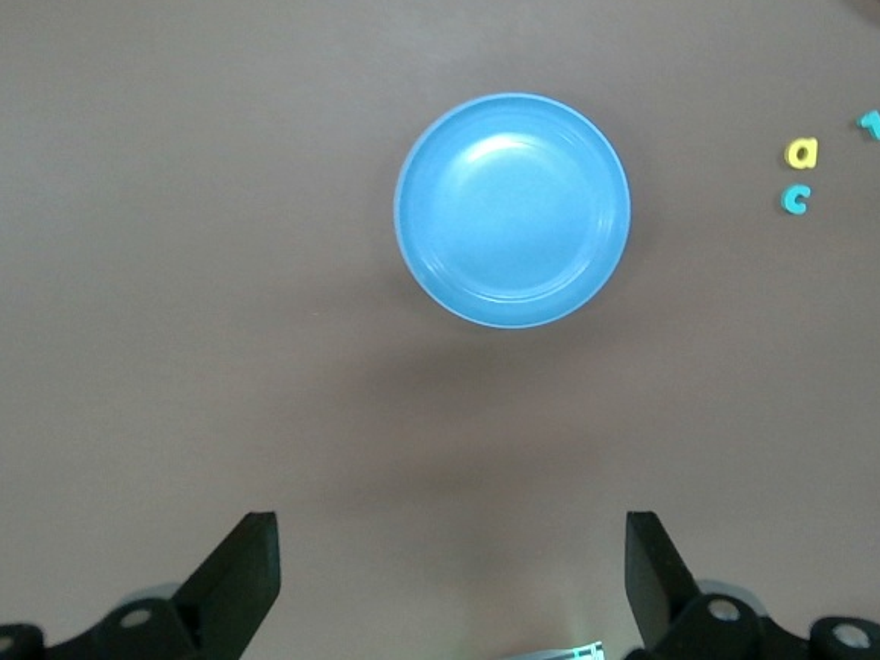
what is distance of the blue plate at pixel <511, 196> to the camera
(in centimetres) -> 50.9cm.
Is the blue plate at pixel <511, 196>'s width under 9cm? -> No.
